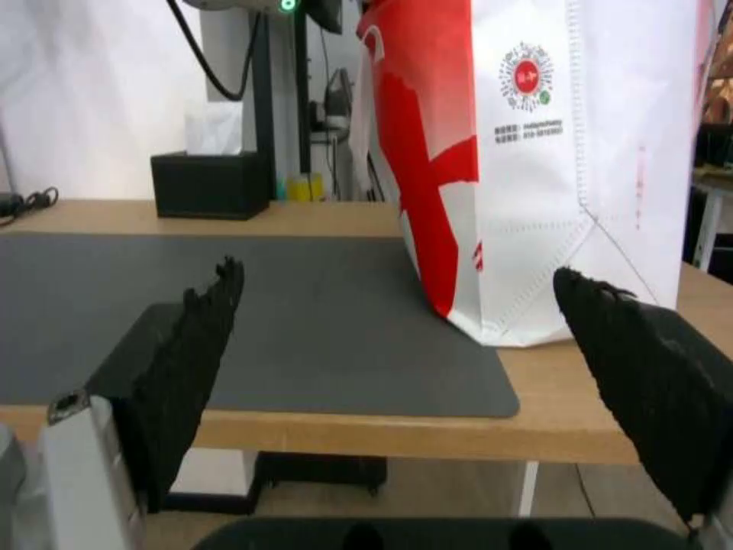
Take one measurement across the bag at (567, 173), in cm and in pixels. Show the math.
Actual span ~ 27.3 cm
Edge pixels: (390, 173), (690, 173)
Span in the image = 690 - 390 = 300 px
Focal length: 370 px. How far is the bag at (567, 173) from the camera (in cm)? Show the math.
Distance from the camera = focal length * actual span / span in the image = 370 * 27.3 / 300 = 33.7 cm
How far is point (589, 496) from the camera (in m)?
1.162
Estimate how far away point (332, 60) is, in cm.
278.2
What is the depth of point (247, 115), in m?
1.056
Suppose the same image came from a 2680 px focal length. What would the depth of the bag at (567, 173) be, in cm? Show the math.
Distance from the camera = focal length * actual span / span in the image = 2680 * 27.3 / 300 = 243.9 cm
